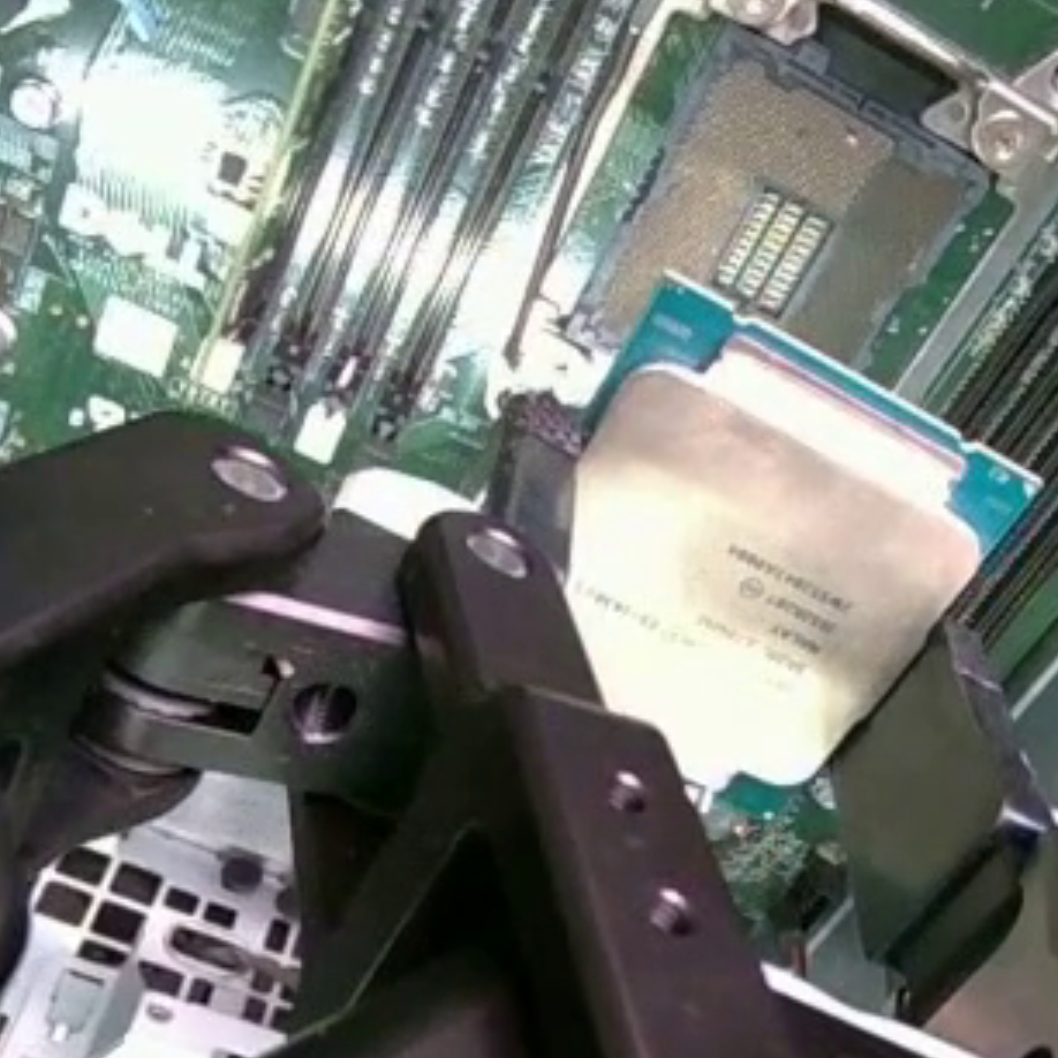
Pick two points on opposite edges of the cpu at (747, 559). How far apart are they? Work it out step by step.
Physical size ≈ 4.2 cm
Opposite edges: (583, 465), (913, 654)
Size in the image = √((913 - 583)² + (654 - 465)²) = 380 px
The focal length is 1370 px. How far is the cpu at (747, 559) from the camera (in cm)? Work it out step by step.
Depth = focal length · physical size / size in the image = 1370 · 4.2 / 380 = 15.1 cm
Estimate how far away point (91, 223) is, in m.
0.238
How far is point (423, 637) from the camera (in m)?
0.104
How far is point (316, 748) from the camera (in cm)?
10.7
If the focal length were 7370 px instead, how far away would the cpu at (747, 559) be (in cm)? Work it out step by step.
Depth = focal length · physical size / size in the image = 7370 · 4.2 / 380 = 81.5 cm
